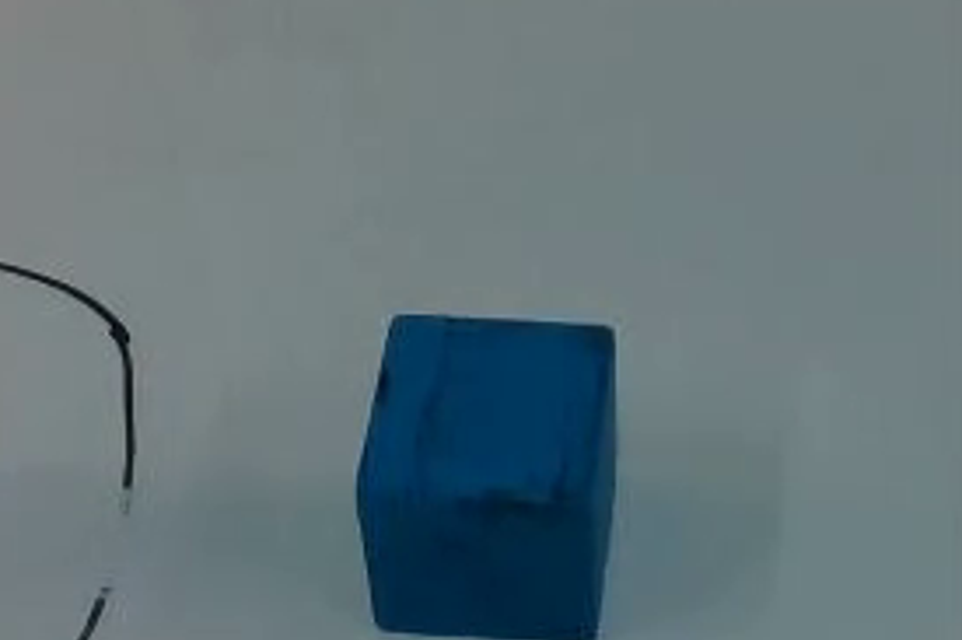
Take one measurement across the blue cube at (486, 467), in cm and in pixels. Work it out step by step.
True size ≈ 6.8 cm
Edges: (477, 638), (495, 320)
Size in pixels = √((495 - 477)² + (638 - 320)²) = 319 px
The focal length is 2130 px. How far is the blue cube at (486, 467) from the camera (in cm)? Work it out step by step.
Depth = focal length · true size / size in pixels = 2130 · 6.8 / 319 = 45.4 cm
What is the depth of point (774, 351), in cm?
50.7
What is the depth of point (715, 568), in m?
0.47
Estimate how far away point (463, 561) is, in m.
0.43
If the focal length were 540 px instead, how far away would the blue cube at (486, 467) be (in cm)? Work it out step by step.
Depth = focal length · true size / size in pixels = 540 · 6.8 / 319 = 11.5 cm
